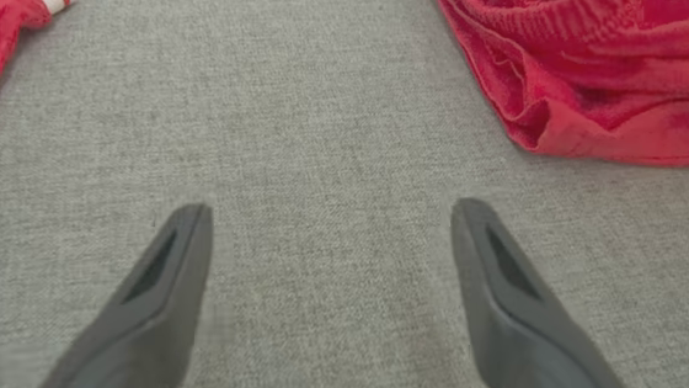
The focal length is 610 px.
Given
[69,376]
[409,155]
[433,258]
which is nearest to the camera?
[69,376]

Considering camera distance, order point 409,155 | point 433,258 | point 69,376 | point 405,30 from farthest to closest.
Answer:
point 405,30 > point 409,155 > point 433,258 > point 69,376

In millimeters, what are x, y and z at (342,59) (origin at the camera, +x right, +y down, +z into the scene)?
(-1, -48, 218)

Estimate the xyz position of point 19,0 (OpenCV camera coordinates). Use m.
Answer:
(-0.110, -0.066, 0.206)

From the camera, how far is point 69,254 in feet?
0.50

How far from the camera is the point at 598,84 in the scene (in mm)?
191

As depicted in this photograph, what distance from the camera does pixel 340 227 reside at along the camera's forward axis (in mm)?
167

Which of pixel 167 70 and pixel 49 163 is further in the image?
pixel 167 70

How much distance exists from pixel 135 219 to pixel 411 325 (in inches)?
3.07

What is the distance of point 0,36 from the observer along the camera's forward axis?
197 mm

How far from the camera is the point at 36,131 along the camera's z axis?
17.9 cm

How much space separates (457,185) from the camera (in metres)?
0.18

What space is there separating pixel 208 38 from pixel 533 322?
17.1 centimetres

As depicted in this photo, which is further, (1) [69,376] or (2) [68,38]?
(2) [68,38]

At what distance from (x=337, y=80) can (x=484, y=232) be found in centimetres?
11.8

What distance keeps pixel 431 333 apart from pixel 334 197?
4.9 centimetres

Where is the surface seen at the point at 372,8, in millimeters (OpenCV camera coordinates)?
(11, -75, 245)

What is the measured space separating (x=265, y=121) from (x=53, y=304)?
82mm

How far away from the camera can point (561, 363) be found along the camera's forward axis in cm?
7.7

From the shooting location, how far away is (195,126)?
187mm

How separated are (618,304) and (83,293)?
0.14 metres

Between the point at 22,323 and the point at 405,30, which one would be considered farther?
the point at 405,30

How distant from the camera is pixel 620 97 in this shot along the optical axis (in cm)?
19.2
